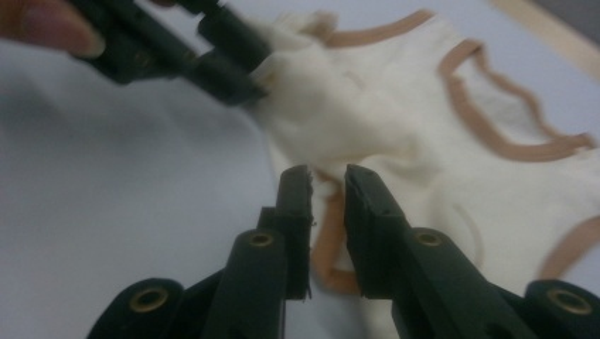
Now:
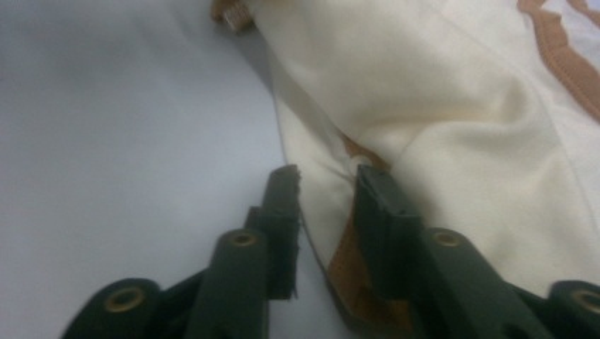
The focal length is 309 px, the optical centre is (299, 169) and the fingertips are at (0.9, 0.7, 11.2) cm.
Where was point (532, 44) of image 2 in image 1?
[445, 99]
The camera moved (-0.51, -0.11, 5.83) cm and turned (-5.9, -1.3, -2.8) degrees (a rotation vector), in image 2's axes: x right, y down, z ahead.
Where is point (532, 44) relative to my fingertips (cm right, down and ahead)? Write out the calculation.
Match in image 1: (445, 99)
Lens distortion: small
Corrected for the turn = (445, 99) rotated by (5.9, 1.3, 2.8) degrees = (462, 71)
Disparity in x = 462 − 532 = -70 px
Pixels from centre = 462 − 299 = 163 px
Depth = (focal length × move right − pixels from centre × move ahead) / disparity = (309 × (-0.51) − 163 × 5.83) / (-70) = (-157.59 − 950.29) / (-70) = -1107.88 / (-70) = 15.8 cm
Right of the camera = (x − centre x) × depth / focal length = (532 − 299) × 15.8 / 309 = 11.9 cm
Down from the camera = (y − centre y) × depth / focal length = (44 − 169) × 15.8 / 309 = -6.4 cm
Offset = (right, down, depth) − fingertips = (11.9, -6.4, 15.8) − (0.9, 0.7, 11.2) = (11.0, -7.1, 4.6) cm
Between the fingers? no
